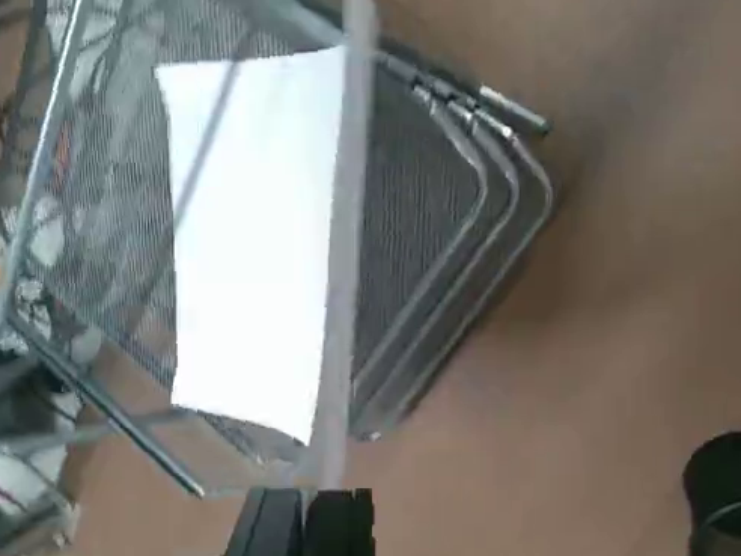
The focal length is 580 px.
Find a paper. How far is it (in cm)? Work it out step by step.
Location: (253, 225)
Edges: (250, 60), (268, 425)
Size in pixels = √((268 - 250)² + (425 - 60)²) = 365 px
Real size ≈ 21.2 cm
Depth = focal length · real size / size in pixels = 580 · 21.2 / 365 = 33.7 cm
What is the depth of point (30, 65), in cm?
43.8
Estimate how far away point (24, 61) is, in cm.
44.3
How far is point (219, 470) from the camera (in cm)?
38.8
